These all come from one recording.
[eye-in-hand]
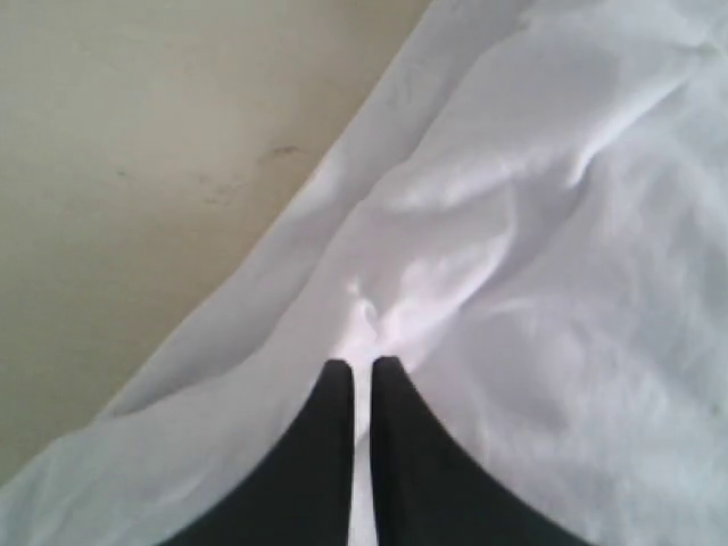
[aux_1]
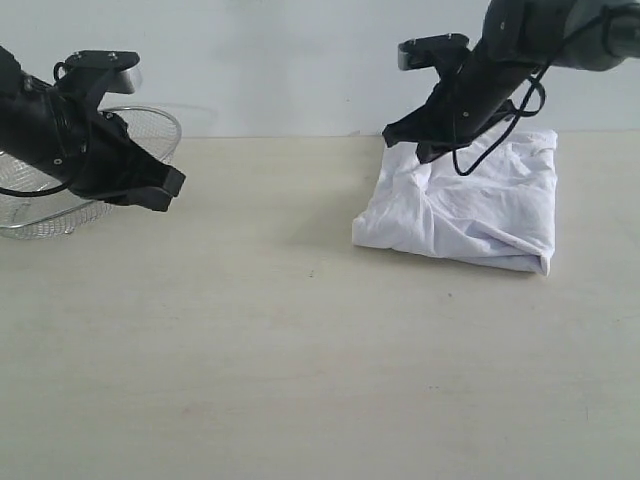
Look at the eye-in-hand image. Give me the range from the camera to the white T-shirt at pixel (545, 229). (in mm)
189 millimeters
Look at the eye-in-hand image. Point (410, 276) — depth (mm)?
188 millimeters
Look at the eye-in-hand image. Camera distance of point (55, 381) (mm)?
211 millimeters
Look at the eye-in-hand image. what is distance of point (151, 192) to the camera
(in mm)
221 millimeters
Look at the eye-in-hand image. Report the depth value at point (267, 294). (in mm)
212 millimeters
